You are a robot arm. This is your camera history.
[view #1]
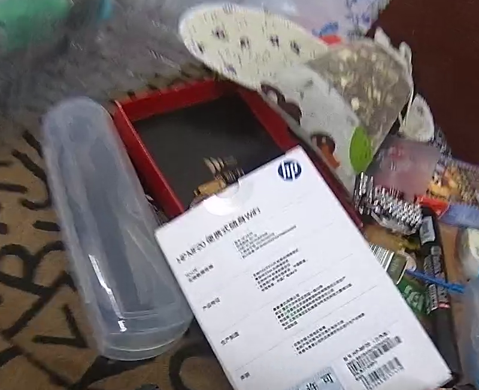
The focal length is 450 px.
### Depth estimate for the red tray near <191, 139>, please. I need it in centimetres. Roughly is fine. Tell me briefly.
Estimated at 28cm.

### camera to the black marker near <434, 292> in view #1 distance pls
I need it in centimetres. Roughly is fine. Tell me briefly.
Maybe 22cm.

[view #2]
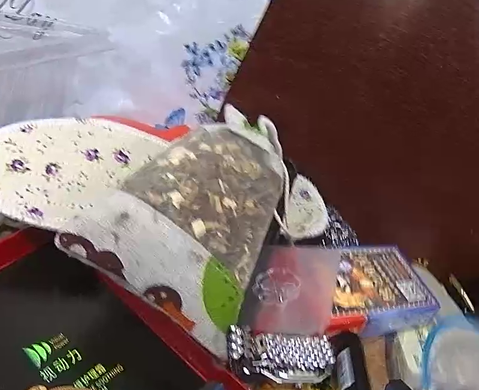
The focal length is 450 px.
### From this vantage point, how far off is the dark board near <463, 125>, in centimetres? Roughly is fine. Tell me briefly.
28cm or so.

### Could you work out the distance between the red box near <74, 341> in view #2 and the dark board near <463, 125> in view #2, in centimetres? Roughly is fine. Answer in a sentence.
That's roughly 28cm.

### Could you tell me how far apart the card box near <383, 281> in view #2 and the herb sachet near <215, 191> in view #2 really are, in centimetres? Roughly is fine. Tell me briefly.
roughly 13cm

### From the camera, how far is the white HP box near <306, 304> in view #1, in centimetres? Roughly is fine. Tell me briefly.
About 16cm from the camera.

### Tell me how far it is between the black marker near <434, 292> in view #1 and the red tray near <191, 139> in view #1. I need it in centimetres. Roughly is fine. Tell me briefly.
Approximately 17cm.

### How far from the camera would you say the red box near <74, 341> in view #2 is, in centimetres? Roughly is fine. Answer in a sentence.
That's 19cm.

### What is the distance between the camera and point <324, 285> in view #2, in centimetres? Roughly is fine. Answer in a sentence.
It's 21cm away.

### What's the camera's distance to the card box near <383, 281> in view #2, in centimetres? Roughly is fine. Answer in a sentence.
The depth is 25cm.

